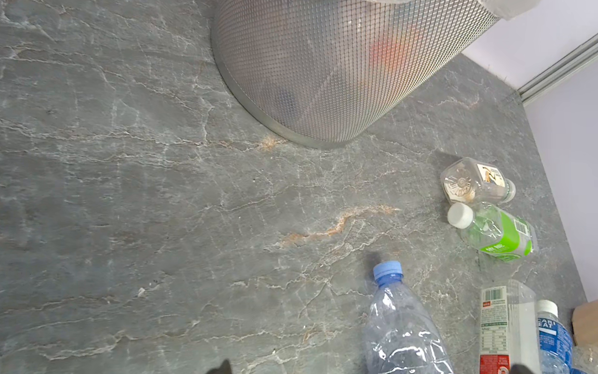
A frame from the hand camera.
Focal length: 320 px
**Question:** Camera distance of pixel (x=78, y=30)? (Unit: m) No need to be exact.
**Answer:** 0.33 metres, roughly.

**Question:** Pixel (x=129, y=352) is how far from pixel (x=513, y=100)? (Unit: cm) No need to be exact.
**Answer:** 88 centimetres or so.

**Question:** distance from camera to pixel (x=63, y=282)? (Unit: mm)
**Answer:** Pixel (x=63, y=282) sits about 250 millimetres away.

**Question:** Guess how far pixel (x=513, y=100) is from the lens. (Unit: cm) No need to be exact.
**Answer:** Somewhere near 75 centimetres.

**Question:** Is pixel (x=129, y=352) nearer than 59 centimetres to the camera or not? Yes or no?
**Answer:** Yes.

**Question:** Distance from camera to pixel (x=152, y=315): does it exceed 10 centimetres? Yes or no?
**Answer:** Yes.

